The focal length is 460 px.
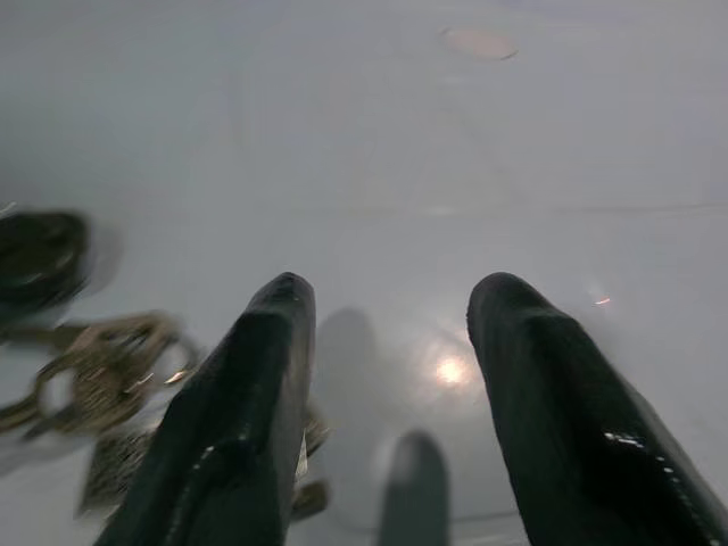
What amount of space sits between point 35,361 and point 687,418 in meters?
0.172

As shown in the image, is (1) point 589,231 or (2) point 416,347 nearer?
(2) point 416,347

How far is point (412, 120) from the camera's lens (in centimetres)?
21.4

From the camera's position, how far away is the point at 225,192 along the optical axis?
16.7 cm

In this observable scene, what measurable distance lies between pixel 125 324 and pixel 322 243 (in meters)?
0.064

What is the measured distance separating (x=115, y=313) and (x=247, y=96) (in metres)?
0.125

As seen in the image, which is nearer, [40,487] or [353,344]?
[40,487]

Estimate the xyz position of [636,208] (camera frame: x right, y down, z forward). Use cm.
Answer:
(11.1, -2.3, 18.8)

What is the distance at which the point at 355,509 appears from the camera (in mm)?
102

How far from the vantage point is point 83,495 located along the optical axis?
0.322 feet

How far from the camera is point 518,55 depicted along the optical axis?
0.274m

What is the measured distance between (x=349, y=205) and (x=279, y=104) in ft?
0.238

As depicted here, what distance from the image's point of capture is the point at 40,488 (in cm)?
9.8

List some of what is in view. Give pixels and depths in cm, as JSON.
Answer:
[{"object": "keys", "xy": [108, 381], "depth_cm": 11.3}]

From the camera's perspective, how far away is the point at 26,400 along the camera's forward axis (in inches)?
4.22

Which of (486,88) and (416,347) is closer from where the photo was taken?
(416,347)

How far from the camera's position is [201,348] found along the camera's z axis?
4.81 inches

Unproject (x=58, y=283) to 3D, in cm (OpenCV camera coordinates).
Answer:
(-8.3, 0.5, 12.4)
